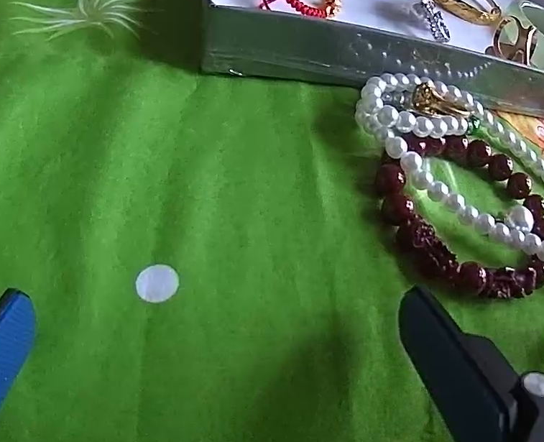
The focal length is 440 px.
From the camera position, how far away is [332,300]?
136mm

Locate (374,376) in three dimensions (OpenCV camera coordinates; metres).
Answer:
(0.031, 0.047, 0.126)

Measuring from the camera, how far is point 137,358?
0.375ft

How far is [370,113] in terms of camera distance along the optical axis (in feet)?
0.534

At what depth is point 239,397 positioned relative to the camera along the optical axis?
11.5 cm

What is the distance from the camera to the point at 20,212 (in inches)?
4.97

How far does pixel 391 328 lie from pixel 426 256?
0.089 ft

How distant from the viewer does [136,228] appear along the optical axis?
0.134 metres

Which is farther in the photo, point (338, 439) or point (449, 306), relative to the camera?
point (449, 306)

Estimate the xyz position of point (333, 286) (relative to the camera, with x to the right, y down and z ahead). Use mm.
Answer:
(19, 21, 139)

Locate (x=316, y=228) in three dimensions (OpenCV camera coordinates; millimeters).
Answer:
(15, 3, 149)

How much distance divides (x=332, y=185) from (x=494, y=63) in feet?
0.336

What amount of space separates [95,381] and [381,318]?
0.285ft

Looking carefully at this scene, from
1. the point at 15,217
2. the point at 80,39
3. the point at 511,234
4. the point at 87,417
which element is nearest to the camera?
the point at 87,417

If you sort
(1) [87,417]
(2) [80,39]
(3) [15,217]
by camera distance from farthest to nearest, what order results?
(2) [80,39], (3) [15,217], (1) [87,417]

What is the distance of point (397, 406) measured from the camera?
0.400 feet

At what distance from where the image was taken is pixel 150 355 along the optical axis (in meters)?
0.116

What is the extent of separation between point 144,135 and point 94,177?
0.082 feet

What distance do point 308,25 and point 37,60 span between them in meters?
0.115

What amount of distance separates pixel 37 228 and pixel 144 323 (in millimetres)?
46

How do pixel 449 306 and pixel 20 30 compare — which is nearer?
pixel 449 306

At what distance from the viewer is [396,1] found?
0.245m
